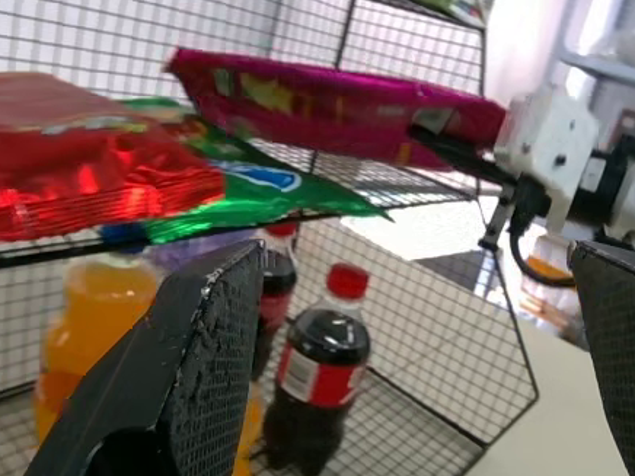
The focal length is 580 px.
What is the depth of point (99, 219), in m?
0.17
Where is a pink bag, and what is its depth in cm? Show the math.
Location: (334, 111)
Endpoints: (326, 150), (339, 72)
Span in pixels = sqrt((339 - 326)^2 + (150 - 72)^2) = 79 px
Real span: about 5.0 cm
Distance from the camera = focal length * real span / span in pixels = 580 * 5.0 / 79 = 36.7 cm
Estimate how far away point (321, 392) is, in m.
0.37
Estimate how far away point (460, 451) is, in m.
0.47
